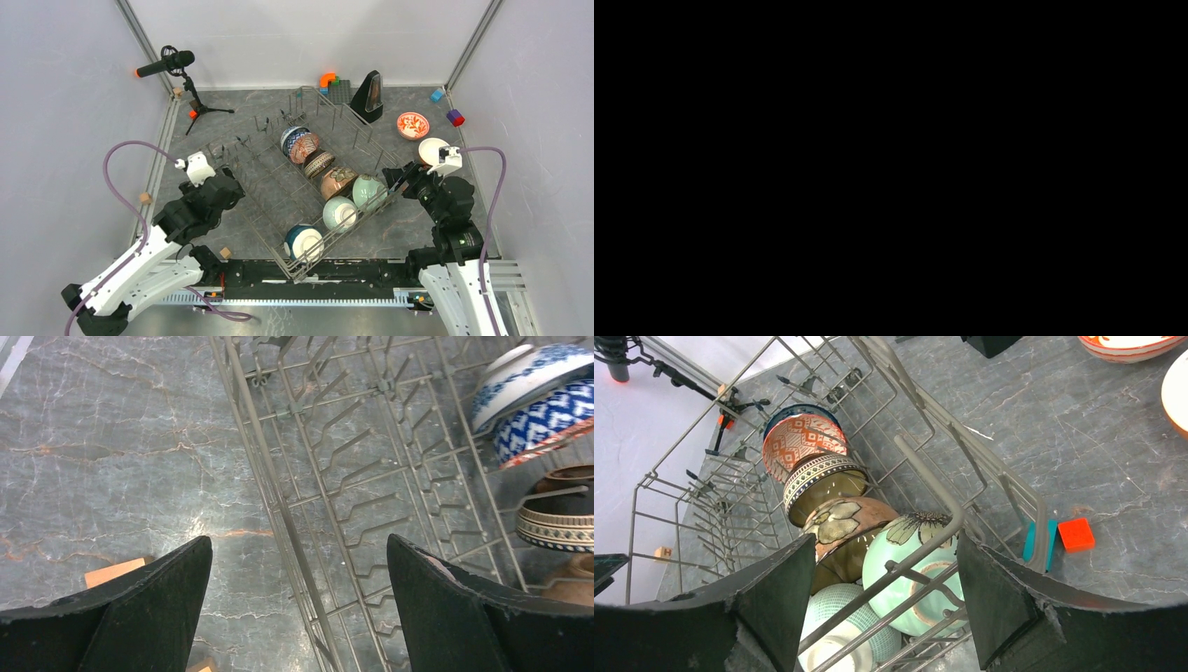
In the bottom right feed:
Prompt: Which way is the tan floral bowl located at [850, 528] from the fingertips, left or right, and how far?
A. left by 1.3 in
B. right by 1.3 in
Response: A.

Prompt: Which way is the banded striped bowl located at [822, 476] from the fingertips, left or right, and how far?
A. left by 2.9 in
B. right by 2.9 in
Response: A.

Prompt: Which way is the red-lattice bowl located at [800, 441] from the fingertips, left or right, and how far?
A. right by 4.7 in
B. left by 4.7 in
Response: B.

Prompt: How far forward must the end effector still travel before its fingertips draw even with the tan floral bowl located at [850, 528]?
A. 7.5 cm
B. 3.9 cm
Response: A.

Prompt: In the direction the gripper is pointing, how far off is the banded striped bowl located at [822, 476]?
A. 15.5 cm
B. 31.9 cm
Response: A.

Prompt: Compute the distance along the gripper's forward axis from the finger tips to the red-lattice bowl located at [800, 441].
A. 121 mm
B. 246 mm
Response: B.

